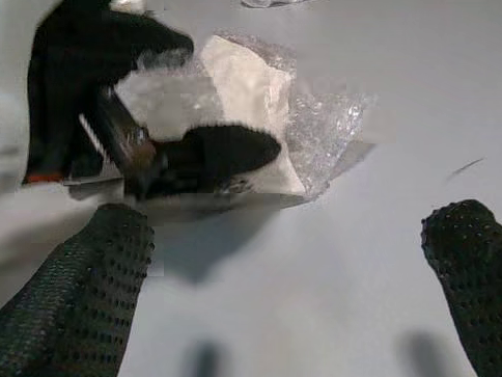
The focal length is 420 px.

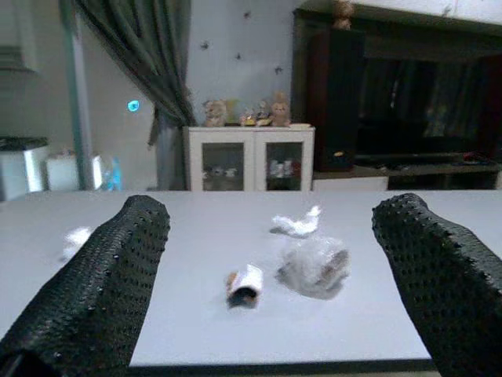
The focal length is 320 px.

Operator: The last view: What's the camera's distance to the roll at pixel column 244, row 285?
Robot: 37.5 cm.
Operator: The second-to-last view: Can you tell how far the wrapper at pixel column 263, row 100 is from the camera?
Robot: 20.1 cm.
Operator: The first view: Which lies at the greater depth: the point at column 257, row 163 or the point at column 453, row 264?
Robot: The point at column 257, row 163.
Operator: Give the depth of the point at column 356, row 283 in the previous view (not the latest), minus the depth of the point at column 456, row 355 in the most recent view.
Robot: 10.5 cm.
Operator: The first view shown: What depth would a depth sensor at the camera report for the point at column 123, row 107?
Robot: 14.4 cm.
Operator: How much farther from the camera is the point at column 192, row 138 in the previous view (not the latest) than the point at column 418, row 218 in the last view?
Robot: 7.9 cm.
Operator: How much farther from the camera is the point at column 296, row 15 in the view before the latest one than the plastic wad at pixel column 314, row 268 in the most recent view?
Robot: 7.4 cm.
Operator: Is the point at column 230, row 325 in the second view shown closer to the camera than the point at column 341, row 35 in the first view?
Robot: Yes.
